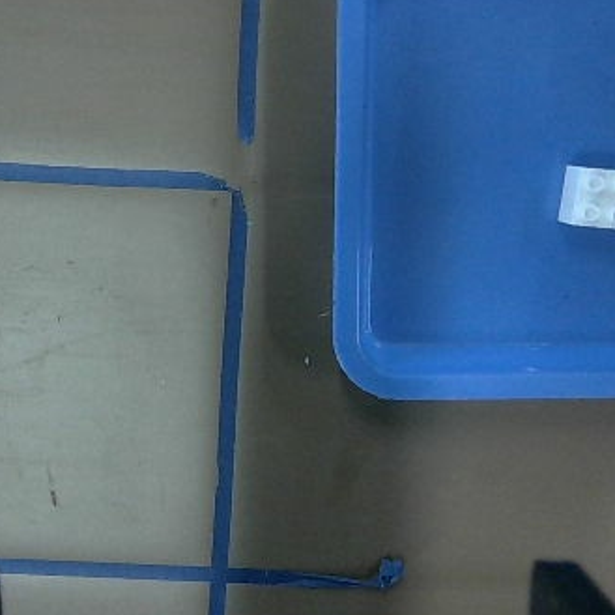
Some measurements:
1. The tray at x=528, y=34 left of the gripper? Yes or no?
No.
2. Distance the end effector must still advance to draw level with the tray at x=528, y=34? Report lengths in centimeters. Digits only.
34.0
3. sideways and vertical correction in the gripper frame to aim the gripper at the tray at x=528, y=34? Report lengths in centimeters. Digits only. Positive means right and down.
16.5, -14.6
